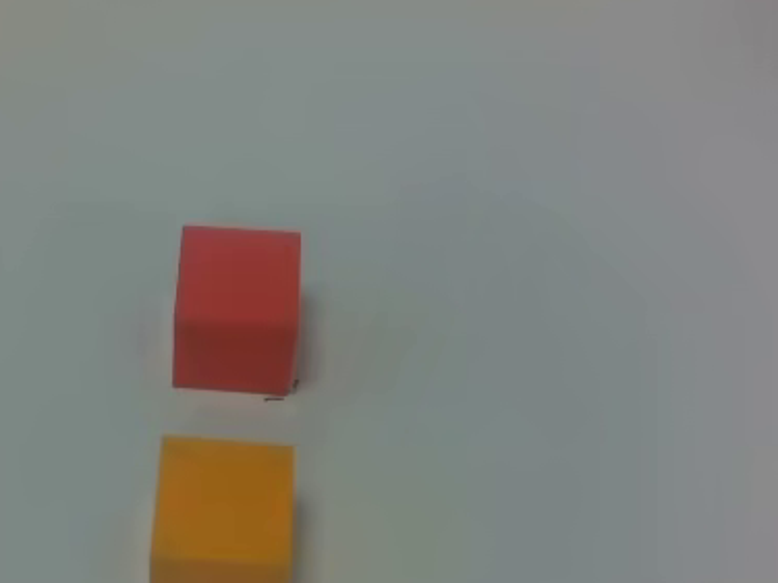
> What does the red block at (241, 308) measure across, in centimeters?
Around 4 centimeters
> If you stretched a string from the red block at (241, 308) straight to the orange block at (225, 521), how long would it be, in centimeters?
Around 8 centimeters
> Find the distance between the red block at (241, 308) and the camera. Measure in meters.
Around 0.41 meters
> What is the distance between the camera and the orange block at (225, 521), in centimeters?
Around 37 centimeters
